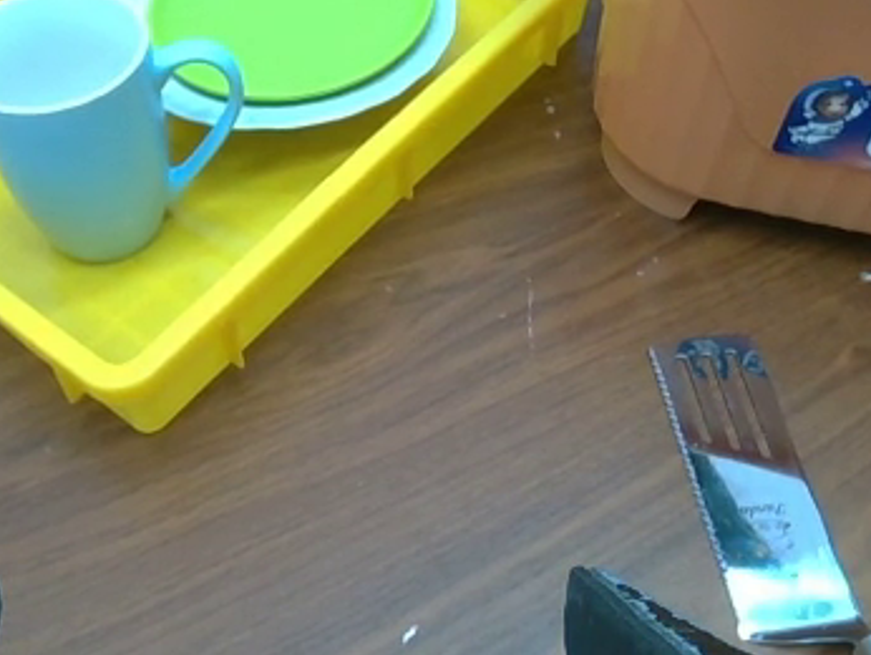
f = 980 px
How much does the wrist need to advance for the fingertips to be even with the mug near (59, 76)? (Unit: cm)
~31.6 centimeters
Exercise: find the lateral displacement from the fingertips to the mug near (59, 76). (Unit: cm)
left by 10.7 centimeters
